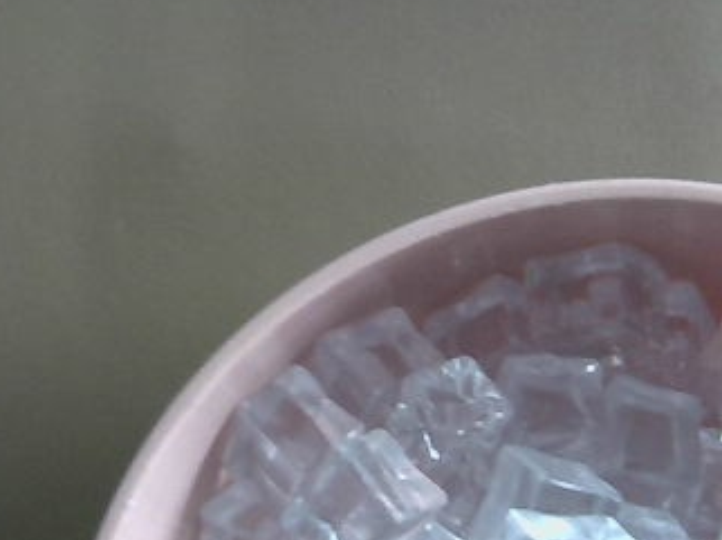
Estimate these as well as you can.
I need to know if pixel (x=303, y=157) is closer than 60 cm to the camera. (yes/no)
yes
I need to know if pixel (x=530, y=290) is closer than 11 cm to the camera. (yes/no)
no
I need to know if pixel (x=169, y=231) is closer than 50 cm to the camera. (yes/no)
yes
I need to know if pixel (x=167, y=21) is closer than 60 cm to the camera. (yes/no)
yes
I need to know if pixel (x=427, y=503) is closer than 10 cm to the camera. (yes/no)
no
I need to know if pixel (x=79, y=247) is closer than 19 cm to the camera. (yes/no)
no
